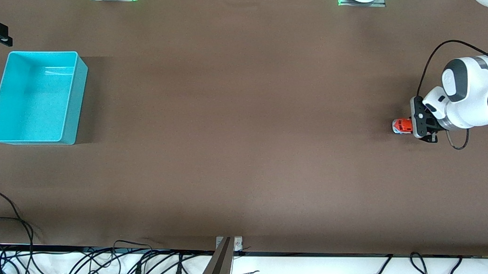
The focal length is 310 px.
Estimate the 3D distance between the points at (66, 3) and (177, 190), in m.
0.892
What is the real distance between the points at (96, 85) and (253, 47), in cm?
60.4
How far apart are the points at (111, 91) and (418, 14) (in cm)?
123.4
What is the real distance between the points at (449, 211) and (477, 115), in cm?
44.4
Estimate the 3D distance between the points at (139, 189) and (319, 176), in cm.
60.1
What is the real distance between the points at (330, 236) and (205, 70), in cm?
71.1
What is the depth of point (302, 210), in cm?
99.5
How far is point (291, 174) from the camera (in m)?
1.029
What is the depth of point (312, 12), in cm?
123.0
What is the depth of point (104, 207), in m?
0.991
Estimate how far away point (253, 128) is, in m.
1.079
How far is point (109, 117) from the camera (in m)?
1.096
